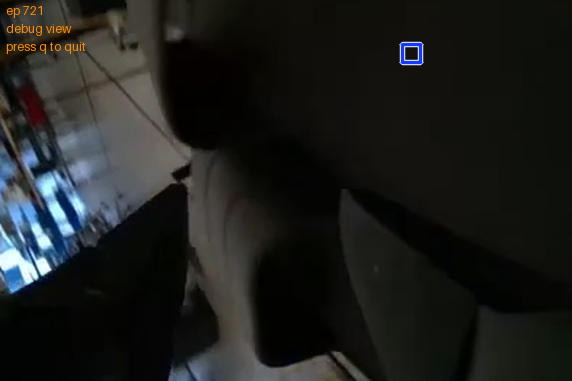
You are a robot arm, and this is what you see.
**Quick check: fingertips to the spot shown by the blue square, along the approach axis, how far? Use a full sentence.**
Looking down the gripper's axis, the fingertips are behind the spot shown by the blue square by 0.011 m.

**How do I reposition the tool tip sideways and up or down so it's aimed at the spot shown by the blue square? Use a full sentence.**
In the plane normal to the approach direction, the tool must move to align with the spot shown by the blue square by 0.033 m right and 0.035 m up.

